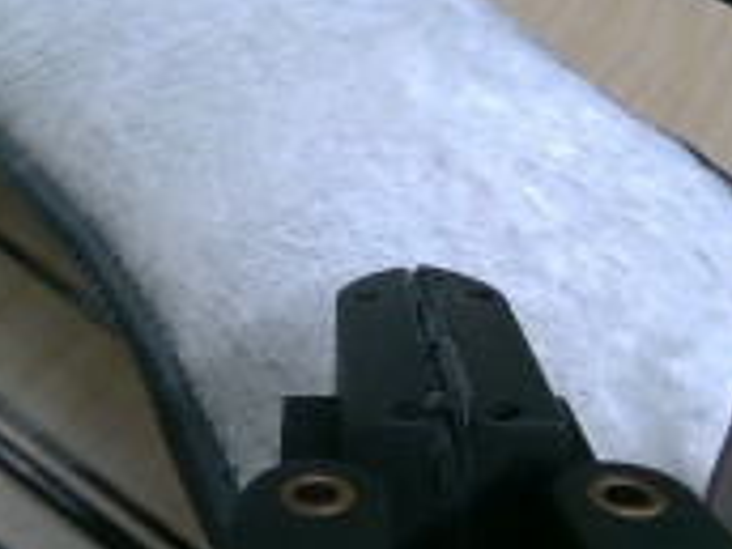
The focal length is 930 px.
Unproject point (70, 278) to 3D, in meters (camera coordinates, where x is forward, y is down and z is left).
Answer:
(0.168, 0.001, 0.054)

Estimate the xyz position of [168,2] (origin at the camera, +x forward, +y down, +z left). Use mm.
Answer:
(143, -42, 31)

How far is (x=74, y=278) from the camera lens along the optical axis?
0.553ft

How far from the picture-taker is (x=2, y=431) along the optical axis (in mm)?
151

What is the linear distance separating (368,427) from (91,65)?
8.5 cm

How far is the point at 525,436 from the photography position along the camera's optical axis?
79mm

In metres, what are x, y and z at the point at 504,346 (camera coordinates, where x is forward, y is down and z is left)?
(0.090, 0.007, -0.013)

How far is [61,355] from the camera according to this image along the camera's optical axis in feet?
0.525

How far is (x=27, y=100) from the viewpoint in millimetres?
136

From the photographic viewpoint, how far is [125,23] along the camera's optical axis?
0.141 m

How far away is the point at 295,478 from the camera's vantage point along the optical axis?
0.239ft

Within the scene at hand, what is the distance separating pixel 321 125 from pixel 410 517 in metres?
0.059

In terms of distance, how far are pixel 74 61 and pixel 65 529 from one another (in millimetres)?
73

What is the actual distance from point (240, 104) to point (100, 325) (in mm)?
53

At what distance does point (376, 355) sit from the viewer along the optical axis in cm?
8.8

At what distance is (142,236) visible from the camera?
11.6 cm
